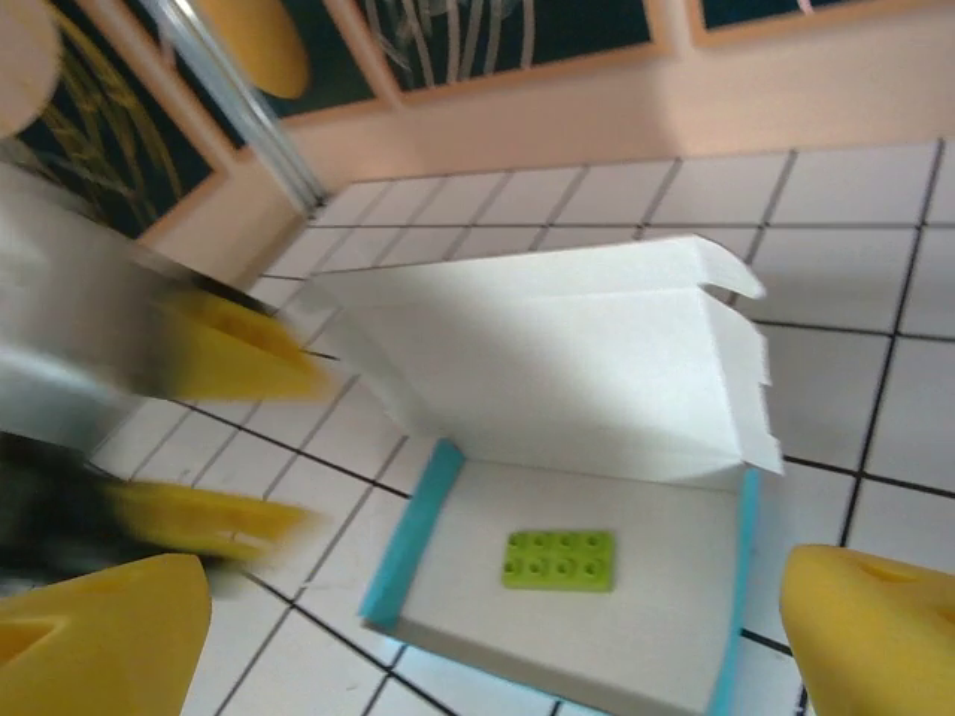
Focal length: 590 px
fingertips to the paper box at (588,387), forward component along the gripper's axis only? Roughly is fine.
approximately 20 cm
fingertips to the lime-green block, forward component along the gripper's axis only? Roughly is fine.
approximately 18 cm
The gripper needs to line up with the lime-green block; what side-to-side move does that take? Roughly is fine.
right by 3 cm
The gripper must shift which way to line up with the paper box, left or right?
right
